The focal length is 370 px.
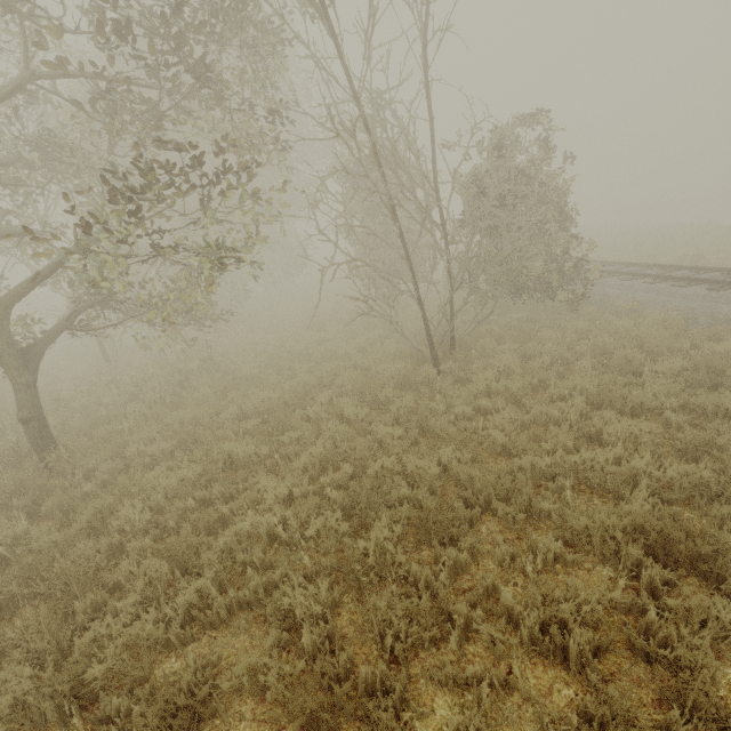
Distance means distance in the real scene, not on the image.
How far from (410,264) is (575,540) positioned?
5833 millimetres

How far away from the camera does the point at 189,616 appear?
13.3 ft

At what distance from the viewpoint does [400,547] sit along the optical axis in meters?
4.32

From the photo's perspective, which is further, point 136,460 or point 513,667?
point 136,460

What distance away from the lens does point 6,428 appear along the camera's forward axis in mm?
9406

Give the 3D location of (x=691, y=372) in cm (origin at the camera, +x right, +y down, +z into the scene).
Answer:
(613, 14, 687)

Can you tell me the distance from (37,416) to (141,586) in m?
5.06

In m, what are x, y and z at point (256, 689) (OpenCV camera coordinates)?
(-0.97, 2.87, 3.23)

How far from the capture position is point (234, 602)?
13.4 feet

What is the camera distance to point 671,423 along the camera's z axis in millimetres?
5934

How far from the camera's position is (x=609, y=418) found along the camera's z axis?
600 cm

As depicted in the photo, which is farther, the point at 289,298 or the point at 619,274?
the point at 289,298

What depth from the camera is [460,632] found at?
340 centimetres

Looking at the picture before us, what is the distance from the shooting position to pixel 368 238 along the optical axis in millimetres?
14711

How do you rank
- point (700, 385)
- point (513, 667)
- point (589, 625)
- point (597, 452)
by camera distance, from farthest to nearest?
point (700, 385)
point (597, 452)
point (589, 625)
point (513, 667)

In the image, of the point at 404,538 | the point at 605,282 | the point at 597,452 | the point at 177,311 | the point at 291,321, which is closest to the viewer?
the point at 404,538

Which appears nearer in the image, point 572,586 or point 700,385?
point 572,586

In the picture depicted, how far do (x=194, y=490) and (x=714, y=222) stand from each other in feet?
113

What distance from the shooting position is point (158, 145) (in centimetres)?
621

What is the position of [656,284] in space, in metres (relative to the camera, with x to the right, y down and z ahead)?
(9.39, -2.60, 11.81)

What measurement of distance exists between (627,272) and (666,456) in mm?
10987

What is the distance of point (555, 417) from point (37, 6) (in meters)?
10.5

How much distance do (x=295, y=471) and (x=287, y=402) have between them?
317 centimetres
